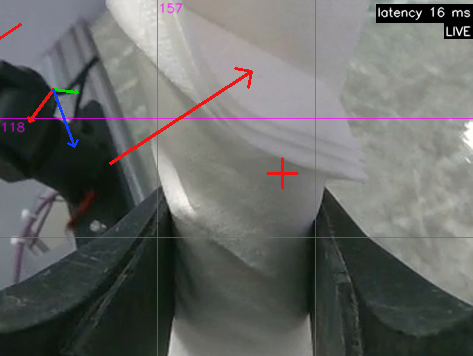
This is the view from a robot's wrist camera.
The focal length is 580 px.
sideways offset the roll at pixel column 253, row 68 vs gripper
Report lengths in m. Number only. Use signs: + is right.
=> +0.004
